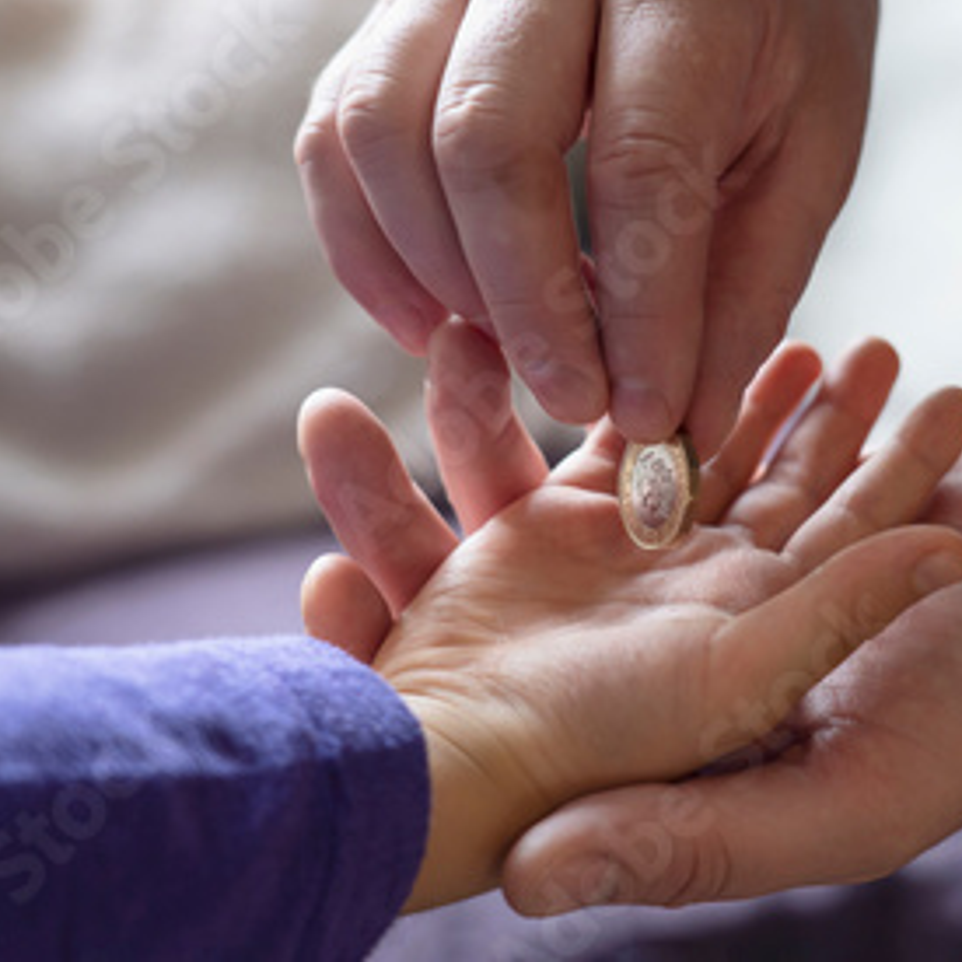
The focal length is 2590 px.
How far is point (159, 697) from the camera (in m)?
0.477
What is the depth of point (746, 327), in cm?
53.1
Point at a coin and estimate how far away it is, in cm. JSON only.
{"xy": [659, 491], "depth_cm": 55.2}
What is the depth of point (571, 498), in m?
0.574
